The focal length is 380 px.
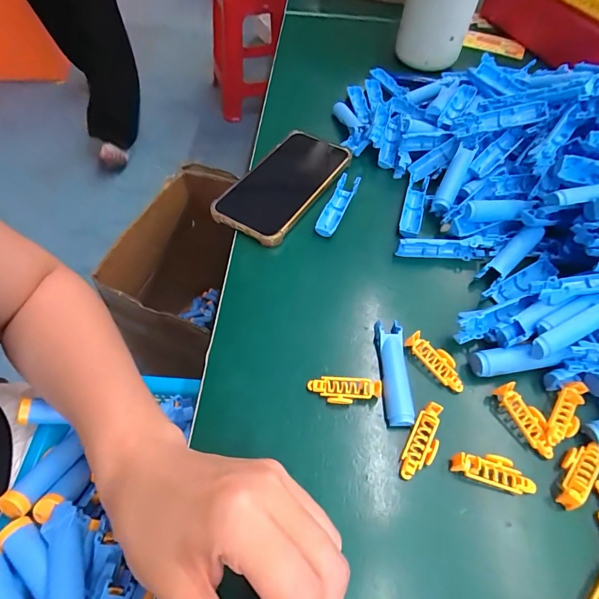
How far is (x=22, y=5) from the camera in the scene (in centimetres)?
161.0

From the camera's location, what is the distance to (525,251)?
0.332 metres

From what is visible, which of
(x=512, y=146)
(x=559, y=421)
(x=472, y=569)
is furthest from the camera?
(x=512, y=146)

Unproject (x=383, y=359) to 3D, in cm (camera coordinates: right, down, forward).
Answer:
(5.9, 4.2, 27.1)

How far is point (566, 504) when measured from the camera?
22.4 cm

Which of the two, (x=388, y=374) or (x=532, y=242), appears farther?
(x=532, y=242)

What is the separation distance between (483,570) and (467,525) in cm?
2.2

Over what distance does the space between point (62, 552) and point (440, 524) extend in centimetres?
22.7

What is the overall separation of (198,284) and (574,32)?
3.223ft

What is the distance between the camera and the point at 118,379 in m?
0.247

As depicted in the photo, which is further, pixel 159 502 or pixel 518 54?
pixel 518 54

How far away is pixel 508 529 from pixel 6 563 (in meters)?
0.300

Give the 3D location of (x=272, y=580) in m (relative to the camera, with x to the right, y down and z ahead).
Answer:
(-0.010, 0.100, 0.137)

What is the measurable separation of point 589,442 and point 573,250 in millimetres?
156

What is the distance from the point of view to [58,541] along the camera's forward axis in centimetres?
23.6

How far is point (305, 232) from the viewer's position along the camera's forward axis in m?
0.354

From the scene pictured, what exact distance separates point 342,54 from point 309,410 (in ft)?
2.311

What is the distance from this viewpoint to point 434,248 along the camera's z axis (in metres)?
0.334

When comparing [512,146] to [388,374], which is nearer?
[388,374]

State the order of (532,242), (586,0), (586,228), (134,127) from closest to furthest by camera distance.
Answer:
(586,228)
(532,242)
(586,0)
(134,127)

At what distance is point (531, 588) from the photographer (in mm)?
209

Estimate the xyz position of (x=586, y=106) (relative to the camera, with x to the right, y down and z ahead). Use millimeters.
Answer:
(255, -171, 340)

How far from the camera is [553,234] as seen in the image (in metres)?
0.335
